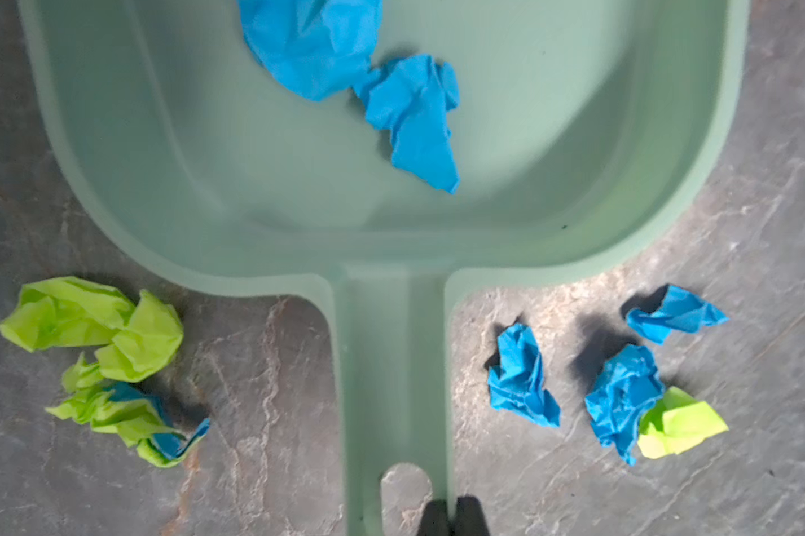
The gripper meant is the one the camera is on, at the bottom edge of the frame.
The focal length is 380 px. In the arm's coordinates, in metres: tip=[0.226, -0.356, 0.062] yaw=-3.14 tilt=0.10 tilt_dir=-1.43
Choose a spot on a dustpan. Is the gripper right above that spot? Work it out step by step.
Dustpan: at (540, 120)
Where the gripper would land: (441, 402)
Offset right in the picture ≈ 0.027 m
Offset up in the picture ≈ 0.089 m
Picture right, in the arm's axes = (cos(yaw), sin(yaw)) = (cos(-3.14), sin(-3.14)) = (-1.000, -0.002)
Picture up, in the arm's axes = (-sin(yaw), cos(yaw)) = (0.002, -1.000)
Move = offset right × picture right + offset up × picture up = 0.027 × (-1.000, -0.002) + 0.089 × (0.002, -1.000) = (-0.027, -0.089) m
Target = tip + move = (0.226, -0.356) + (-0.027, -0.089) = (0.199, -0.445) m
Length of the move = √((-0.027)² + (-0.089)²) = 0.093 m
Lined up (within 0.02 m)? 0.093 ≥ 0.02, so no
